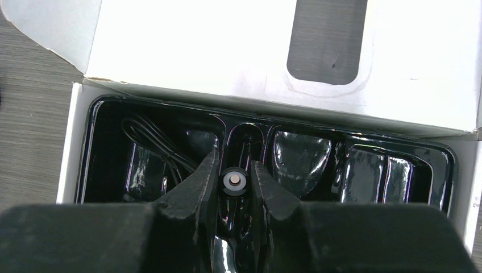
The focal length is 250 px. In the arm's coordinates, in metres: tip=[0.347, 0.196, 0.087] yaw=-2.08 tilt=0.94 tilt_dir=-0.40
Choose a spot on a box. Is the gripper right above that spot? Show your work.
Box: pixel (191, 51)
Spot straight below the gripper: (242, 163)
Offset right in the picture ≈ -0.034 m
Offset up in the picture ≈ 0.077 m
Picture right, in the arm's axes = (cos(yaw), sin(yaw)) = (cos(-2.08), sin(-2.08)) = (-0.487, -0.873)
Picture up, in the arm's axes = (-sin(yaw), cos(yaw)) = (0.873, -0.487)
Move = offset right × picture right + offset up × picture up = -0.034 × (-0.487, -0.873) + 0.077 × (0.873, -0.487) = (0.084, -0.008) m
Goal = tip + move = (0.347, 0.196) + (0.084, -0.008) = (0.431, 0.188) m
Length of the move = √(0.084² + (-0.008)²) = 0.084 m
Lined up (within 0.02 m)? 0.084 ≥ 0.02, so no
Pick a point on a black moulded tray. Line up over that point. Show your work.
Black moulded tray: pixel (333, 163)
Spot straight below the gripper: (242, 163)
Offset right in the picture ≈ 0.063 m
Offset up in the picture ≈ 0.000 m
Picture right, in the arm's axes = (cos(yaw), sin(yaw)) = (cos(-2.08), sin(-2.08)) = (-0.487, -0.873)
Picture up, in the arm's axes = (-sin(yaw), cos(yaw)) = (0.873, -0.487)
Move = offset right × picture right + offset up × picture up = 0.063 × (-0.487, -0.873) + 0.000 × (0.873, -0.487) = (-0.031, -0.055) m
Goal = tip + move = (0.347, 0.196) + (-0.031, -0.055) = (0.316, 0.141) m
Length of the move = √((-0.031)² + (-0.055)²) = 0.063 m
Lined up before moving (within 0.02 m)? 0.063 ≥ 0.02, so no
